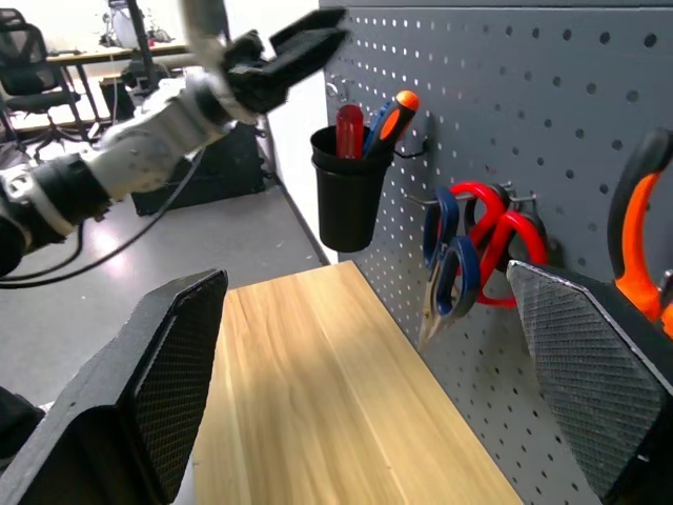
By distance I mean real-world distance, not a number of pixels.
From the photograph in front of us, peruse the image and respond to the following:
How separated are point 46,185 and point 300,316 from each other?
1.218 ft

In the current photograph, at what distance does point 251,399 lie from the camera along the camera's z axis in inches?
19.57

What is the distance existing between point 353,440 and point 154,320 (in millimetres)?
415

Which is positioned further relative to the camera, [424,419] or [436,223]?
[424,419]

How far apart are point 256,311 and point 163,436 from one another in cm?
58.1

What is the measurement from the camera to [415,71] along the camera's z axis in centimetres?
37.1

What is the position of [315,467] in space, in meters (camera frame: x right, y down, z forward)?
(-0.017, 0.218, 0.416)

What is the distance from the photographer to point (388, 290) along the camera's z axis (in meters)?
0.589

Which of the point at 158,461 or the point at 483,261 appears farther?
the point at 483,261

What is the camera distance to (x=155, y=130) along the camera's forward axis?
1.147ft

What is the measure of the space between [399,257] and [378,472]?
24.6 cm

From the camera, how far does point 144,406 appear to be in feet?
0.202

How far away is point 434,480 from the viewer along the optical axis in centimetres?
39.3

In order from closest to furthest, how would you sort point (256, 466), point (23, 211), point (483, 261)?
1. point (483, 261)
2. point (23, 211)
3. point (256, 466)

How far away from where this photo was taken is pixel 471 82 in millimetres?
304

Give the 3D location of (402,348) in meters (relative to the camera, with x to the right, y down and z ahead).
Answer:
(0.091, 0.127, 0.545)

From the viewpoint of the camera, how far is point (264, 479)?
411 mm
